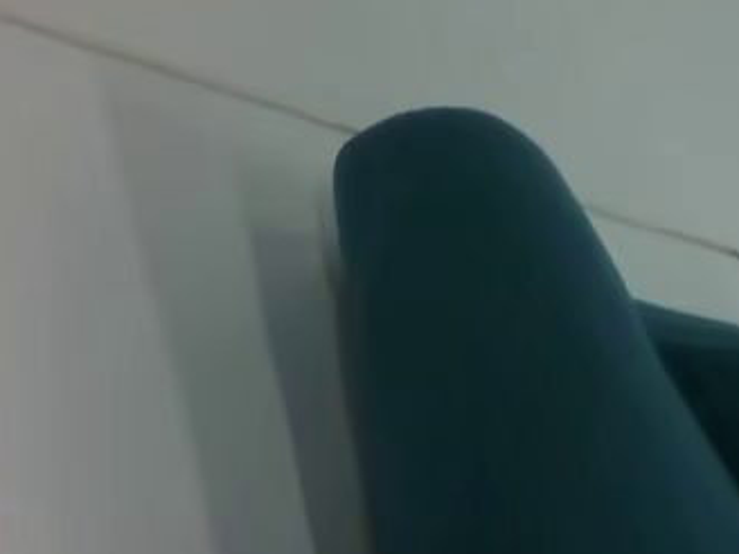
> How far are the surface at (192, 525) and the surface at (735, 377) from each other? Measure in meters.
roughly 0.154 m
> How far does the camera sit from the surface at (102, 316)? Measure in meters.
It's roughly 0.243 m from the lens.
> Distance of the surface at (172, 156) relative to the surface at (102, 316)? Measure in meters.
About 0.049 m.
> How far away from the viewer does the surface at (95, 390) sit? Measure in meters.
Depth: 0.231 m.
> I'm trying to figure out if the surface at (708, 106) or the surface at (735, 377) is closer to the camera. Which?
The surface at (735, 377), by the look of it.
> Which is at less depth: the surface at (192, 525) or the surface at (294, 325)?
Closer: the surface at (192, 525)
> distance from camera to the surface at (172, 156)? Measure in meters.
Maybe 0.280 m.
